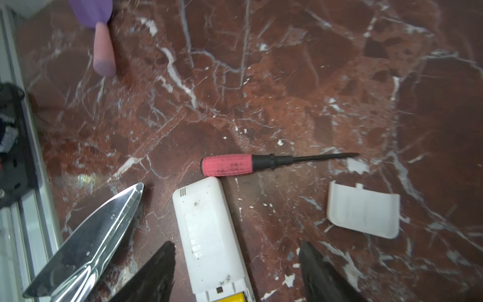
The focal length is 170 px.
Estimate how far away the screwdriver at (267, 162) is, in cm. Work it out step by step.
Actual size ≈ 13.6 cm
Opposite edges: (201, 166), (329, 159)
Apparent size = √((329 − 201)² + (166 − 159)²) = 128 px
Distance = focal length × actual size / apparent size = 170 × 13.6 / 128 = 18.1 cm
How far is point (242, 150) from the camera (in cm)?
19.9
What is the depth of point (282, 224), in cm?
17.4
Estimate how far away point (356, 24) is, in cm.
20.7
